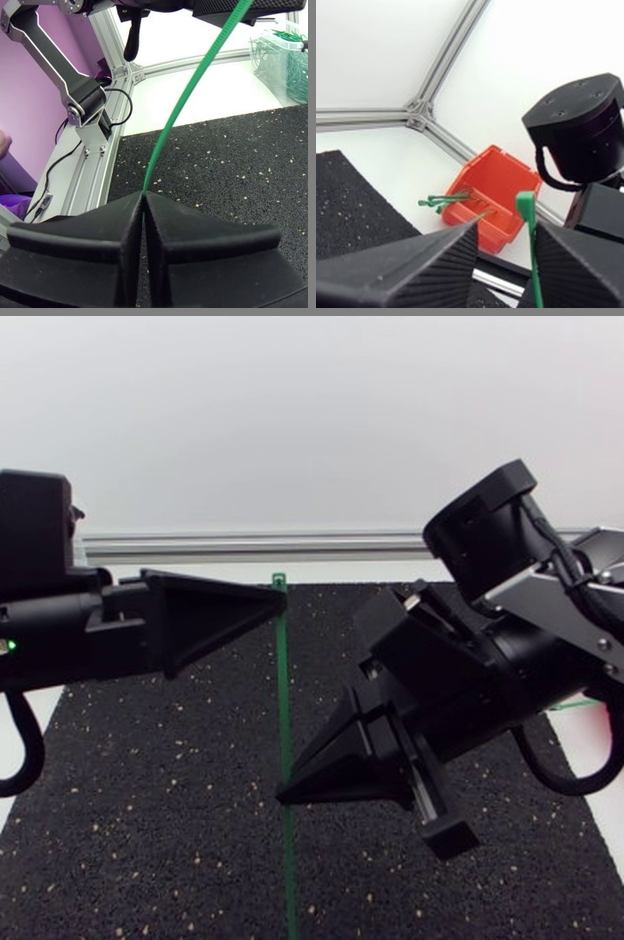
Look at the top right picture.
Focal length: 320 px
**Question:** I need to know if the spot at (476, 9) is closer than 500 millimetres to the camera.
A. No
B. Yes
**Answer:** A

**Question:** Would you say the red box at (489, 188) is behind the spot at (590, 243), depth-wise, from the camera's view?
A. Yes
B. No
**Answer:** A

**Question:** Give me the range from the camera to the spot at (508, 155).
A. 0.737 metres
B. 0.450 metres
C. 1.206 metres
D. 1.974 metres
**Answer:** A

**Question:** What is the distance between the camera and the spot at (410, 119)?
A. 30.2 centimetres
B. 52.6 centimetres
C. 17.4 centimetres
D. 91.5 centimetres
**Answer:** D

